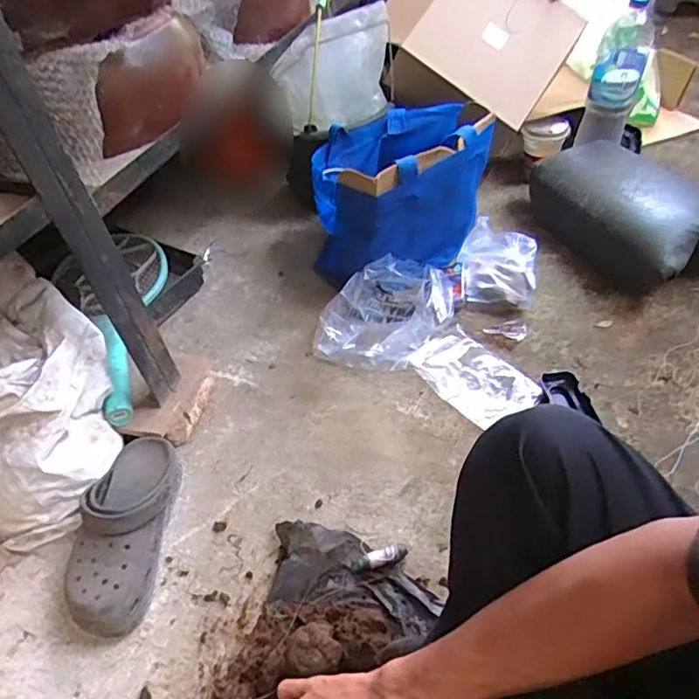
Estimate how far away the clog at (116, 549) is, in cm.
67.0
